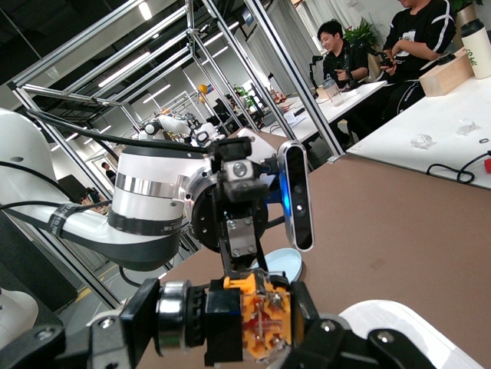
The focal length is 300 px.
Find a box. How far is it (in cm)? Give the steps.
Location: (440, 80)
Endpoints: (441, 65), (456, 87)
Apparent span = sqrt((456 - 441)^2 + (87 - 65)^2) = 27 px
Physical span: about 10.4 cm
Depth = focal length * physical span / apparent span = 300 * 10.4 / 27 = 115.6 cm
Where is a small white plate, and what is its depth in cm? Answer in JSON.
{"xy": [285, 260], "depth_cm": 82.6}
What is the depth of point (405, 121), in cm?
118.7
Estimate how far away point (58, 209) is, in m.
0.379
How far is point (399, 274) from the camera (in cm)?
58.9
